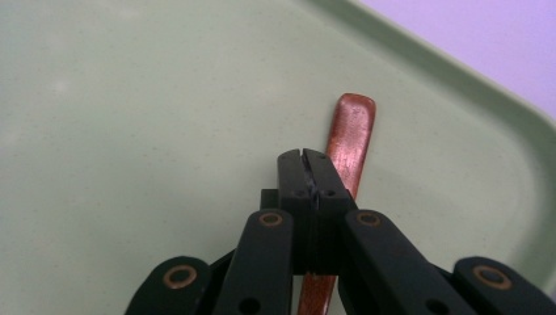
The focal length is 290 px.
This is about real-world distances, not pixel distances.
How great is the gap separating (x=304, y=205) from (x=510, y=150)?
9.6 cm

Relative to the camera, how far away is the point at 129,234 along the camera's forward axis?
4.59 inches

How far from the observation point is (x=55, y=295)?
0.369 feet

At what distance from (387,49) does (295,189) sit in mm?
87

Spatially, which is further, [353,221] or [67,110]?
[67,110]

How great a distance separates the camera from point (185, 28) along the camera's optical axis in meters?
0.138

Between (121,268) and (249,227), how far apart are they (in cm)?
7.9

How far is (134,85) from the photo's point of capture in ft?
0.436

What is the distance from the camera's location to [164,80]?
0.132 m

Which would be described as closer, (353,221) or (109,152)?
(353,221)

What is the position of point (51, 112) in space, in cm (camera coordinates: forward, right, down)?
(13.3, -10.6, -2.1)

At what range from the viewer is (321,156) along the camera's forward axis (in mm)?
93

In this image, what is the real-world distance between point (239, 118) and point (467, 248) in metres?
0.103

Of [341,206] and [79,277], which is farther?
[79,277]

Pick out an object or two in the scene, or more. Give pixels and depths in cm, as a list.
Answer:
- brown spoon (350, 141): 11.5 cm

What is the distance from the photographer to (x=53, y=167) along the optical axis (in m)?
0.126

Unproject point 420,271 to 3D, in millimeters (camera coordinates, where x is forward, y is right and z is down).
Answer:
(52, 26, 21)

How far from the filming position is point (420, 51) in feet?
0.392
